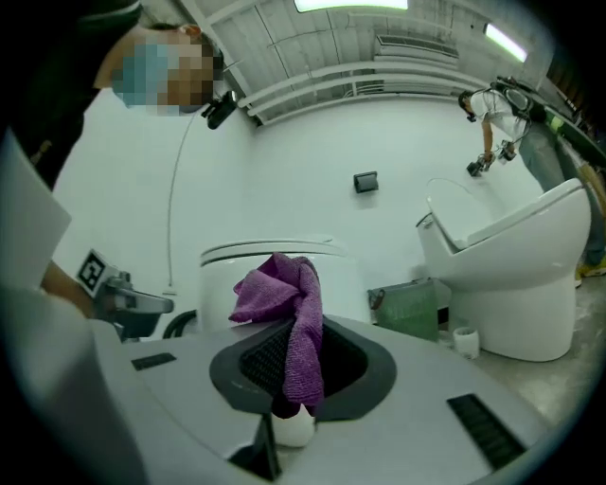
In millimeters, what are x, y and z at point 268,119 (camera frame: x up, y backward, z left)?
(1776, -1676, 533)

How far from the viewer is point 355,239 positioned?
0.944m

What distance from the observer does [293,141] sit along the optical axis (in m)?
1.429

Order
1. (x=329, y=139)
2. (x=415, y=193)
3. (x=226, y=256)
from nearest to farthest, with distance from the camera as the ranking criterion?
1. (x=226, y=256)
2. (x=415, y=193)
3. (x=329, y=139)

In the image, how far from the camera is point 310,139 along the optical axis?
135.7 cm

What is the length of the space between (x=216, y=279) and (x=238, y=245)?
0.061m

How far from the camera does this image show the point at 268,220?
1.209m

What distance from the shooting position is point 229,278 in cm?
18.2

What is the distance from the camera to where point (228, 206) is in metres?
1.132

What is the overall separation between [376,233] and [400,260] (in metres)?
0.234

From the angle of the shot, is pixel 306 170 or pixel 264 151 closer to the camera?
pixel 306 170

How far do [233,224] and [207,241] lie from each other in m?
0.321

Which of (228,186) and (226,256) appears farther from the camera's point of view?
(228,186)

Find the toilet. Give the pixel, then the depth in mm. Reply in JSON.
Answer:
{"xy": [222, 284], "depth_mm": 181}

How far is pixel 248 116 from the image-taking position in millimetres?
1586

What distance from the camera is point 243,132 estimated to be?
1459mm

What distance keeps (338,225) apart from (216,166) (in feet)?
3.722

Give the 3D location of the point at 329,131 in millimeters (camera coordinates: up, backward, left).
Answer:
(1203, -1316, -271)

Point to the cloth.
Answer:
[290,313]
